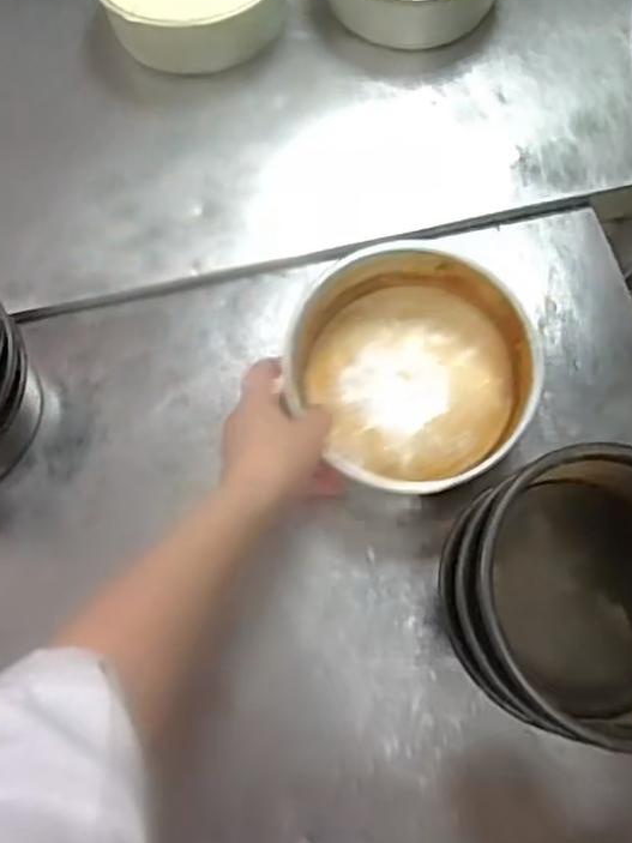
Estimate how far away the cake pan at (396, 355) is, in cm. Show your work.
Opposite edges: (283, 373), (542, 375)
Actual size: about 20.3 cm
Apparent size = sqrt((542 - 283)^2 + (375 - 373)^2) = 259 px
Focal length: about 800 px
Depth = focal length * actual size / apparent size = 800 * 20.3 / 259 = 62.7 cm
